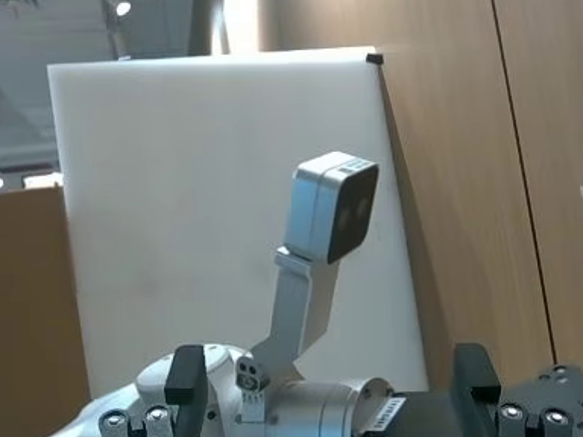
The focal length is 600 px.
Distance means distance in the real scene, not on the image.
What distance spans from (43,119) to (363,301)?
354.3cm

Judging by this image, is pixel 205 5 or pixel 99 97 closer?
pixel 99 97

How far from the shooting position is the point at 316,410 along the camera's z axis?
0.944 ft

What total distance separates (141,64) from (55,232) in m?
0.290

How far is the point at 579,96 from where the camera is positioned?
0.566m

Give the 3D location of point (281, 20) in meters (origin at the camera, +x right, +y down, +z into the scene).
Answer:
(-0.027, -0.550, 1.665)

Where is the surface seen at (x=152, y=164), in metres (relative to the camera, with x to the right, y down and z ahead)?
(-0.212, -0.082, 0.914)

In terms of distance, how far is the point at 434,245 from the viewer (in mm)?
912

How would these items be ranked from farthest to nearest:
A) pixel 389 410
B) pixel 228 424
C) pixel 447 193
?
1. pixel 447 193
2. pixel 228 424
3. pixel 389 410

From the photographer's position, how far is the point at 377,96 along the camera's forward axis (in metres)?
1.018

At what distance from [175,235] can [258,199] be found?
143mm

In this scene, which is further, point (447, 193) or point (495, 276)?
point (447, 193)

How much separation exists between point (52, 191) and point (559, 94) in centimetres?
68.5

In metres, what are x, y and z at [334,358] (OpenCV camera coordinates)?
(0.069, 0.226, 0.954)

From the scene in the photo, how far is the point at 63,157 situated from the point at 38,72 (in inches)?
137.09

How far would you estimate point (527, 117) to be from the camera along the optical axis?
648 millimetres

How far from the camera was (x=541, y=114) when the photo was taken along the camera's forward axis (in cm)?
62.4

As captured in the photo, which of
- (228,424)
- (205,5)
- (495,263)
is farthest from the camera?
(205,5)

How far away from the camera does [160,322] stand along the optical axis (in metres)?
0.893

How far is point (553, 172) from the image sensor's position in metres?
0.618

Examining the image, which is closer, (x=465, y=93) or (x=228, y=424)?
(x=228, y=424)

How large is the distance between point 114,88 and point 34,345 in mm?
398

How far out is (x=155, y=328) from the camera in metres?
0.890
